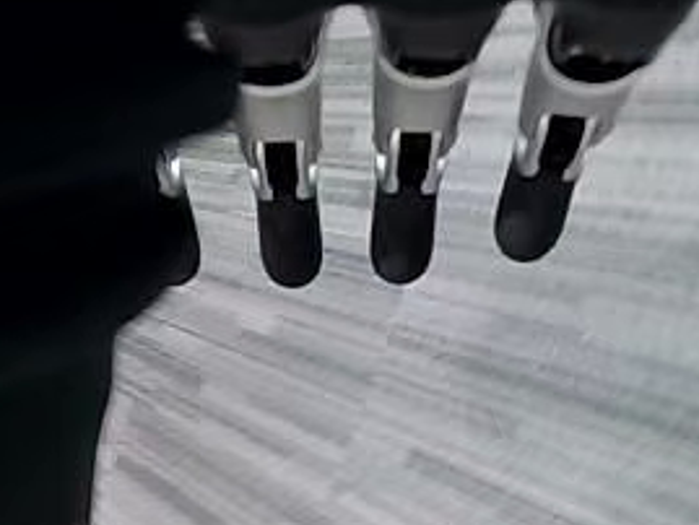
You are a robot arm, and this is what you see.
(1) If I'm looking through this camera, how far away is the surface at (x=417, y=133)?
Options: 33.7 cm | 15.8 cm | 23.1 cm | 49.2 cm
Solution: 15.8 cm
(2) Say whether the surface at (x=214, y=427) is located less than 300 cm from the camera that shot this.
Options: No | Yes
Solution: Yes
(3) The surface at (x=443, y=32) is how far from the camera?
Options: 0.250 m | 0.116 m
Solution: 0.116 m
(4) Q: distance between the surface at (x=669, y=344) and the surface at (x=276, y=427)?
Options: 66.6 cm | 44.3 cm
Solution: 44.3 cm
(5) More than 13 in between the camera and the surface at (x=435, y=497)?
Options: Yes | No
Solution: Yes
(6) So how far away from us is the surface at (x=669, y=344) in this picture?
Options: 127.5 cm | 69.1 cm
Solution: 69.1 cm
